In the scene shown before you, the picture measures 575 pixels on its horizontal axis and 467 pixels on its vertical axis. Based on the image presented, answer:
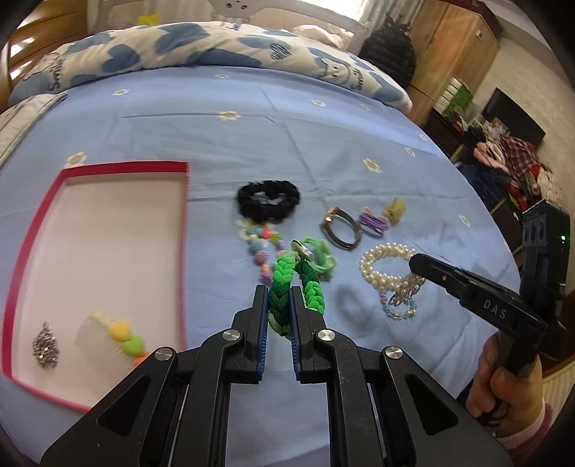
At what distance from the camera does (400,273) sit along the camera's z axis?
11.02 inches

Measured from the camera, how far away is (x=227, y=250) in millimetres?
234

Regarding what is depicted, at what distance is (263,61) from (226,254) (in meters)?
0.787

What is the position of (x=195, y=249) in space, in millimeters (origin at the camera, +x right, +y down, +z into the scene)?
(-87, 14, 223)

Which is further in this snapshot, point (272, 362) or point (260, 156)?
point (260, 156)

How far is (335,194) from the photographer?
1.134 ft

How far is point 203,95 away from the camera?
1.478 feet

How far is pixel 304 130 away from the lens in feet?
1.483

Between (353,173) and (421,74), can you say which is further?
(421,74)

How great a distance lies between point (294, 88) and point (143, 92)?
486 millimetres

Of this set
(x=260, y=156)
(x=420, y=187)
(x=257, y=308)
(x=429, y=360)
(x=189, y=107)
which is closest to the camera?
(x=257, y=308)

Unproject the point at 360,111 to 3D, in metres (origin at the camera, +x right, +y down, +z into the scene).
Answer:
(0.313, -0.475, 0.704)

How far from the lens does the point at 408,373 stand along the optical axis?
0.054 m

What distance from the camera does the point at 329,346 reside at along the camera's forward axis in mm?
73

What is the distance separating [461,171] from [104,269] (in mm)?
2271

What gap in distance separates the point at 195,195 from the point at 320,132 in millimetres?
341

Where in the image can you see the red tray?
[22,252]

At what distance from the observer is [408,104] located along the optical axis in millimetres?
997

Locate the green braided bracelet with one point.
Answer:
[288, 284]
